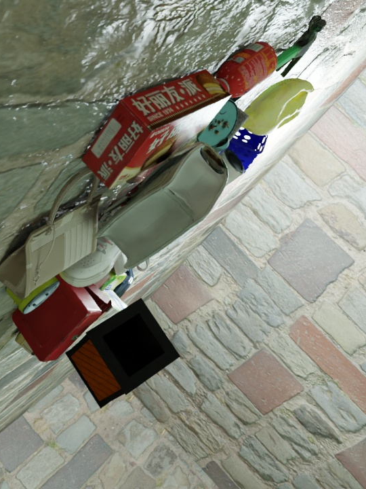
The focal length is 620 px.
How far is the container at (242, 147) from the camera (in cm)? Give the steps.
Edge pixels: (266, 135), (236, 169)
Actual size ≈ 10.1 cm
Size in pixels = √((266 - 236)² + (169 - 135)²) = 45 px
Distance from the camera = focal length · actual size / size in pixels = 620 · 10.1 / 45 = 139.2 cm
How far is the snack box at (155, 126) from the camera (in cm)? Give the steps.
Edge pixels: (90, 170), (207, 70)
Actual size ≈ 21.5 cm
Size in pixels = √((207 - 90)² + (170 - 70)²) = 154 px
Distance from the camera = focal length · actual size / size in pixels = 620 · 21.5 / 154 = 86.6 cm
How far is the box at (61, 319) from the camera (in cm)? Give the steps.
Edge pixels: (25, 348), (89, 286)
Actual size ≈ 17.7 cm
Size in pixels = √((89 - 25)² + (348 - 286)²) = 89 px
Distance from the camera = focal length · actual size / size in pixels = 620 · 17.7 / 89 = 123.3 cm
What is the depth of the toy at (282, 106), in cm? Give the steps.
Edge pixels: (249, 132), (306, 80)
Actual size ≈ 15.7 cm
Size in pixels = √((306 - 249)² + (132 - 80)²) = 77 px
Distance from the camera = focal length · actual size / size in pixels = 620 · 15.7 / 77 = 126.4 cm
